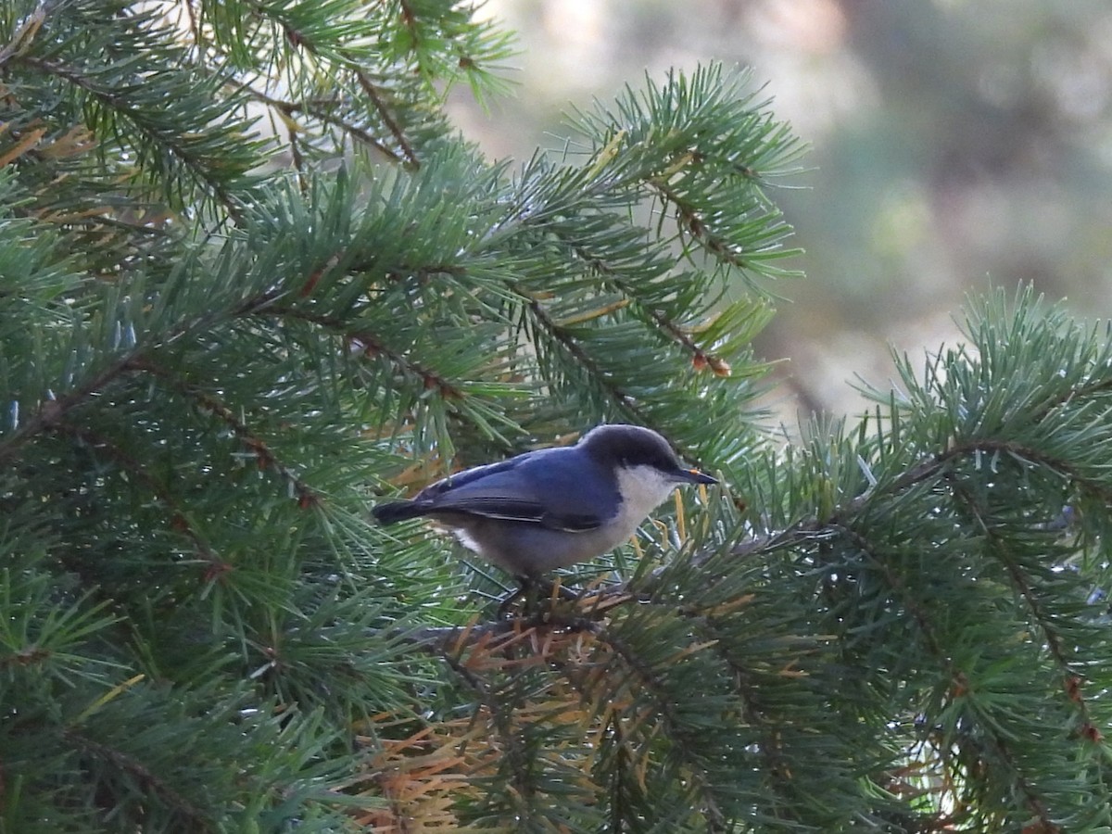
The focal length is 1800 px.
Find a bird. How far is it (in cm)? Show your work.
Pixel: (555, 500)
Edges: (378, 521), (712, 477)
Size in pixels = sqrt((712 - 378)^2 + (521 - 477)^2) = 337 px
Real size ≈ 10.2 cm
Depth = focal length * real size / size in pixels = 1800 * 10.2 / 337 = 54.5 cm
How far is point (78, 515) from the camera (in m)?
0.363
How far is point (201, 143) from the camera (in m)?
0.450
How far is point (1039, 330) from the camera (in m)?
0.420
